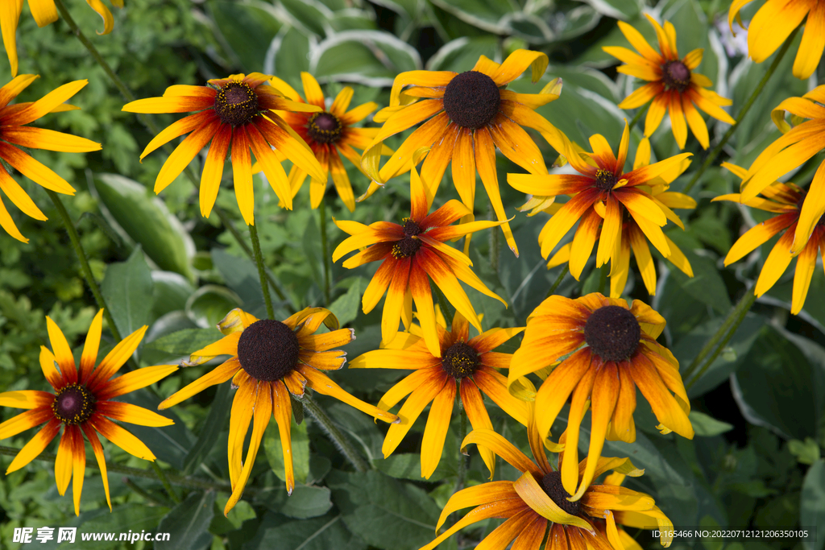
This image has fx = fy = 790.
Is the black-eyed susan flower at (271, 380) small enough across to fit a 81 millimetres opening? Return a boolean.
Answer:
True
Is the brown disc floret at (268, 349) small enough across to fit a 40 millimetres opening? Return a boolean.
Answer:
True
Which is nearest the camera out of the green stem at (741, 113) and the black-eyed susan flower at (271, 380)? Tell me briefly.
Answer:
The black-eyed susan flower.
